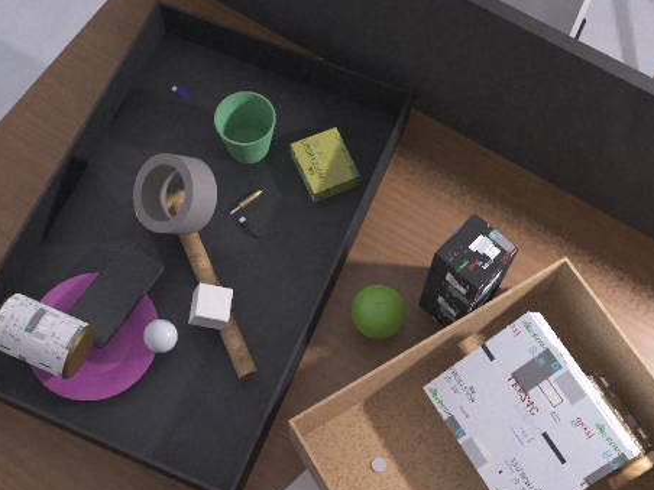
> Tell me how far into the scene the box near x=530, y=419 sits, measured from the camera.
[1] 0.31 m [2] 2.17 m [3] 1.13 m [4] 0.59 m
3
> Is the block near x=210, y=305 more distant from the camera than 2 m?
[1] Yes [2] No
2
> Distance of the spot at x=136, y=344 from the lens?
[1] 0.60 m [2] 5.51 m [3] 2.63 m [4] 1.25 m
4
> farther from camera: the spot at x=47, y=44 than the spot at x=556, y=431?
[1] Yes [2] No
1
> please estimate depth for the spot at x=54, y=31
[1] 0.47 m [2] 1.02 m [3] 0.22 m [4] 2.21 m
4
> Give me the depth of the spot at x=598, y=68.
[1] 1.10 m [2] 0.58 m [3] 2.08 m
1
